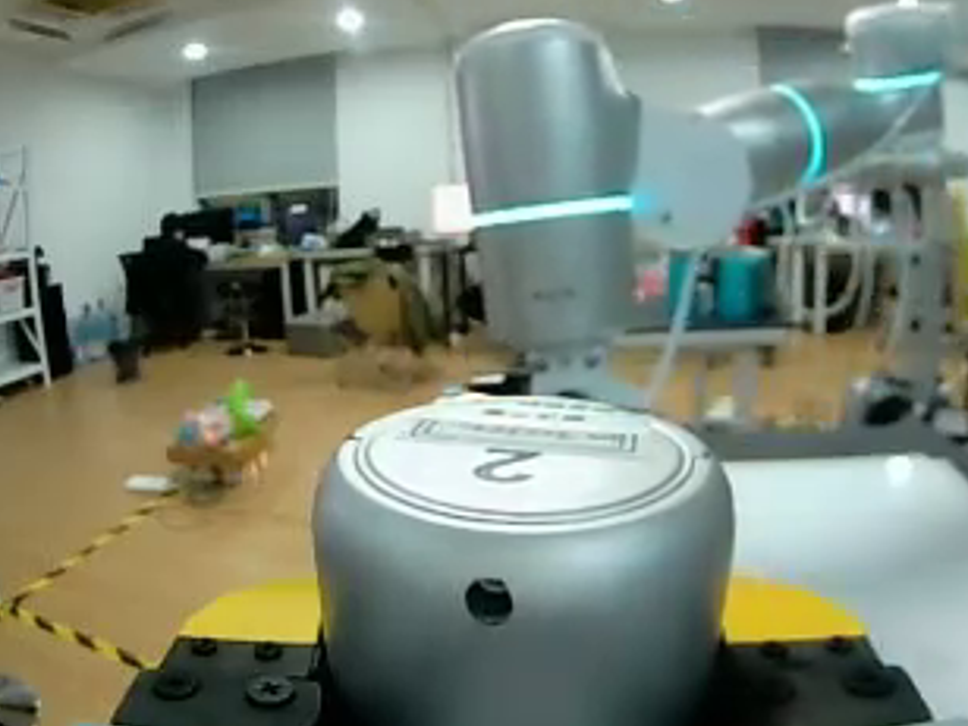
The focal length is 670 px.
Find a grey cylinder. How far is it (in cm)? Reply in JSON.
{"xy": [551, 114], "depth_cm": 36.0}
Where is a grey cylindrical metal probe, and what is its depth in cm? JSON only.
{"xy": [523, 554], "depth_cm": 5.9}
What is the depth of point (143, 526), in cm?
204.7
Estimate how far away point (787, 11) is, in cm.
445.9
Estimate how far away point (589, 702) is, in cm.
6.1
